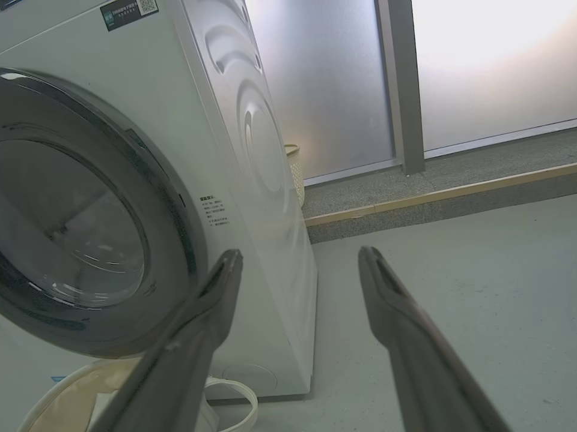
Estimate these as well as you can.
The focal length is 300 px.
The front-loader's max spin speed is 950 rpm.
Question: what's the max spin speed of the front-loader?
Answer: It tops out at 950 rpm.

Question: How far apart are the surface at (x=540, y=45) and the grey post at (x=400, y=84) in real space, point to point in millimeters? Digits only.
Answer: 587

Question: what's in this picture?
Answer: A robot gripper's two dark fingers point toward a room with a white front-loading washing machine, a pale basket-like container below its door, and frosted panels behind a low ledge.

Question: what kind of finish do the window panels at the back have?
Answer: frosted, translucent

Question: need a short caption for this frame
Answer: Wrist-cam view of a front-loader beside frosted panels.

